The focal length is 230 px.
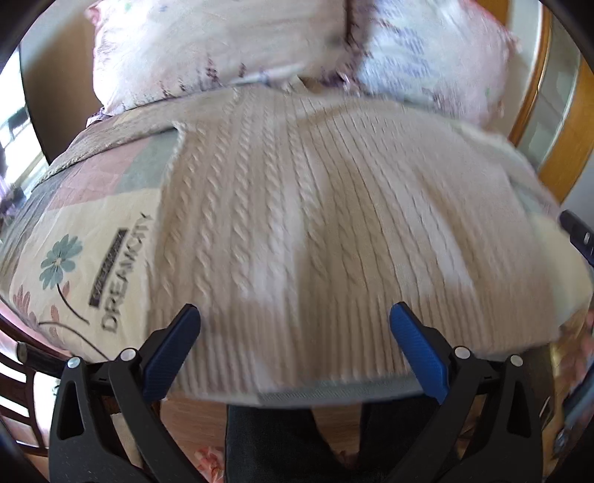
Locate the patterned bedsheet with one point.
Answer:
(85, 245)

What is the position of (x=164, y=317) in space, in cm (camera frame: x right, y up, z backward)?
(-7.1, -3.9, -10.3)

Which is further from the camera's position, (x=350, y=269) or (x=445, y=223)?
(x=445, y=223)

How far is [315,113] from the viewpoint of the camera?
10.57 inches

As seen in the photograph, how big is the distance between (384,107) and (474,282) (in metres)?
0.34

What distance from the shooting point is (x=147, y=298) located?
0.347 ft

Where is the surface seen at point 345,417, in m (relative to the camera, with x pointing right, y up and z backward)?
(0.175, -0.621, -0.629)

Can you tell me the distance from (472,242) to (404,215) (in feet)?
0.23

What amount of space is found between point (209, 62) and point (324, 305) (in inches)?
16.50

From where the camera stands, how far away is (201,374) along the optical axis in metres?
0.09

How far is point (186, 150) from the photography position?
19.4 cm

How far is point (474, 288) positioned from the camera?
124mm

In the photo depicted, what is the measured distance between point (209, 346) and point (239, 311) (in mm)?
24

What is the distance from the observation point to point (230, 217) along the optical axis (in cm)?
14.7

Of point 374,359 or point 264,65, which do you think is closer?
point 374,359

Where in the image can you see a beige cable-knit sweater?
(316, 222)

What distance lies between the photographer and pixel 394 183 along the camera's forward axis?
18.7 centimetres

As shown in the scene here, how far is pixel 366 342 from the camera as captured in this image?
0.10m

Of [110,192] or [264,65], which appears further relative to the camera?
[264,65]
